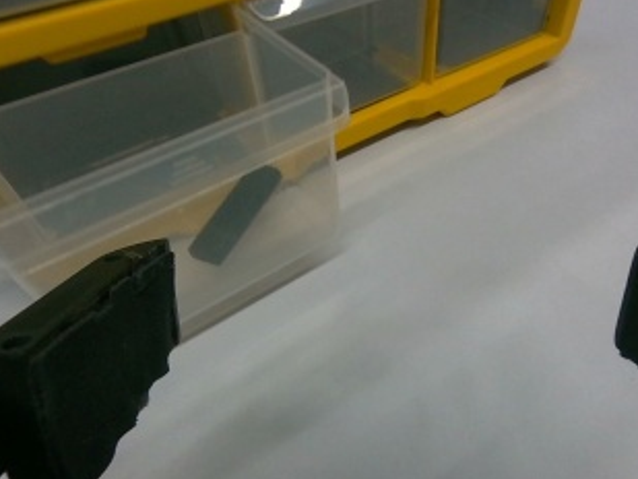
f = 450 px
The surface at (221, 83) is less than 12 cm from camera, true? True or false? False
The surface at (434, 327) is how far from the surface at (577, 250)? Round it. Roughly 9 cm
Distance of the surface at (110, 52) from the lens? Round it. Roughly 19 cm
Measure the straight-line distance from the surface at (110, 52) to the surface at (1, 300). Round it. Roughly 14 cm
Between the surface at (151, 310) and the surface at (1, 300), what's closest to the camera? The surface at (151, 310)
